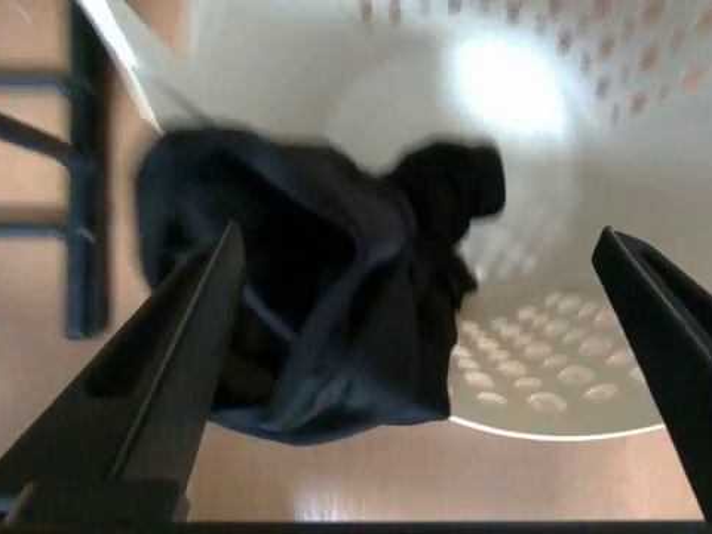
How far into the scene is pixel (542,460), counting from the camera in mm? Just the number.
546
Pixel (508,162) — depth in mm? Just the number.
533
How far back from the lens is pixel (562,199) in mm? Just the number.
522
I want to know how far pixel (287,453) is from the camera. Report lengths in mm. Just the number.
548
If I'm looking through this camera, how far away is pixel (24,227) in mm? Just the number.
549
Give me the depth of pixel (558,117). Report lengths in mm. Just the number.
510
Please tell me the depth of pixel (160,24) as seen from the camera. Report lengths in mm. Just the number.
549
